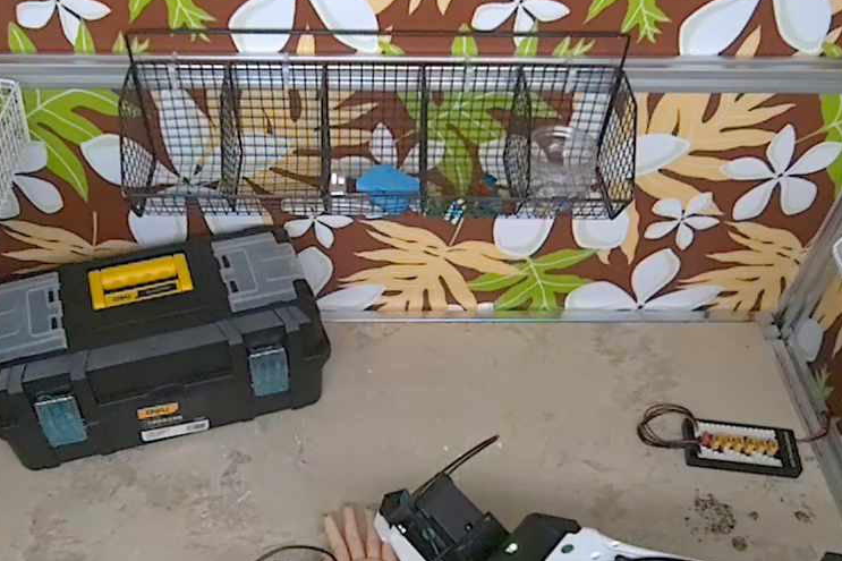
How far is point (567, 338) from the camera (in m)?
1.216
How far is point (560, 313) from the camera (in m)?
1.273
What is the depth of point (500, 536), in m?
0.707
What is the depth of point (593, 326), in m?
1.229
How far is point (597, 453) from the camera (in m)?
1.084
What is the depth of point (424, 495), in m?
0.703
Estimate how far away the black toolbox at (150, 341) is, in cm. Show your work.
Edge pixels: (131, 247), (168, 435)
Real span: about 24.3 cm
Span in pixels = sqrt((168 - 131)^2 + (435 - 247)^2) = 192 px
Focal length: about 830 px
Depth = focal length * real span / span in pixels = 830 * 24.3 / 192 = 105.0 cm
